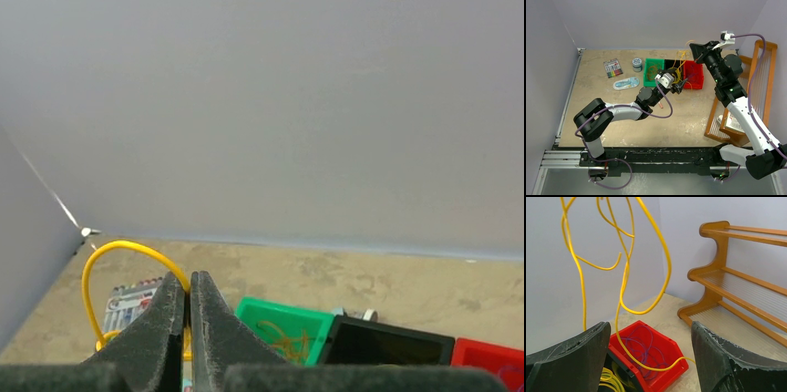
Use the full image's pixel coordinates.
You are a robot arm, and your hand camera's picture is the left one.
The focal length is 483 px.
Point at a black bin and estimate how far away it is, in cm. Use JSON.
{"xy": [385, 345], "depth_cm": 50.7}
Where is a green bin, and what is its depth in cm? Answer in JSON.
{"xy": [268, 312], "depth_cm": 57.7}
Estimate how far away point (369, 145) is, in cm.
55.8
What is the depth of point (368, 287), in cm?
63.6
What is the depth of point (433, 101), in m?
0.485
